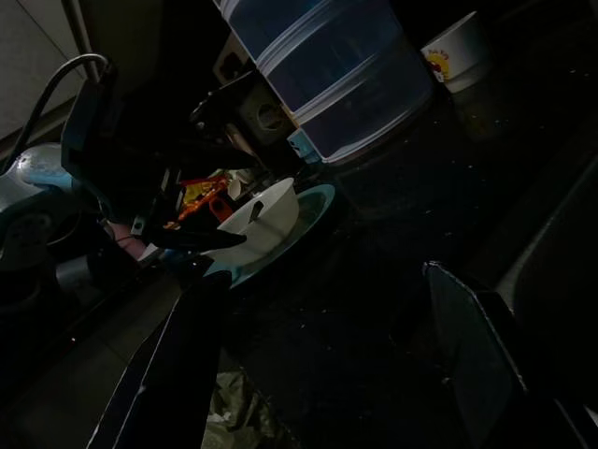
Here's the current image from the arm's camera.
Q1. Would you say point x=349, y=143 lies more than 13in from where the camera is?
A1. Yes.

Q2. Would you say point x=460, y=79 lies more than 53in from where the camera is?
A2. No.

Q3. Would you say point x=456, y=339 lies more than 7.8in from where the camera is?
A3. No.

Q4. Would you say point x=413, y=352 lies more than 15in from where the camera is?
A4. No.

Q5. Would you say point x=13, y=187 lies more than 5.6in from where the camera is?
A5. Yes.

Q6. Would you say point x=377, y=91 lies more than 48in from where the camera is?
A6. No.

